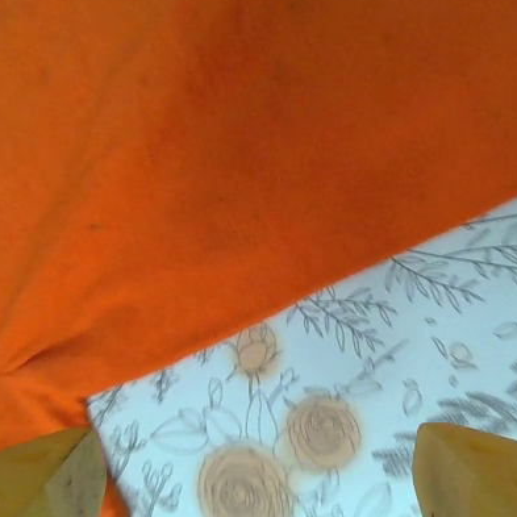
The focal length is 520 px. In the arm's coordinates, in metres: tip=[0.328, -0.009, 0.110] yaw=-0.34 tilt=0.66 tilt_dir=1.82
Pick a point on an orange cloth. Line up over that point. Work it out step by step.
Orange cloth: at (107, 149)
Where the gripper would land: (362, 376)
Gap right in the image ≈ -0.103 m
Gap up in the image ≈ 0.093 m
Image right, in the arm's axes = (cos(yaw), sin(yaw)) = (cos(-0.34), sin(-0.34)) = (0.943, -0.333)
Image up, in the arm's axes = (-sin(yaw), cos(yaw)) = (0.333, 0.943)
Move = gap right × image right + gap up × image up = -0.103 × (0.943, -0.333) + 0.093 × (0.333, 0.943) = (-0.066, 0.122) m
Goal = tip + move = (0.328, -0.009) + (-0.066, 0.122) = (0.262, 0.113) m
Length of the move = √((-0.066)² + 0.122²) = 0.139 m
Lined up before moving (within 0.02 m)? 0.139 ≥ 0.02, so no
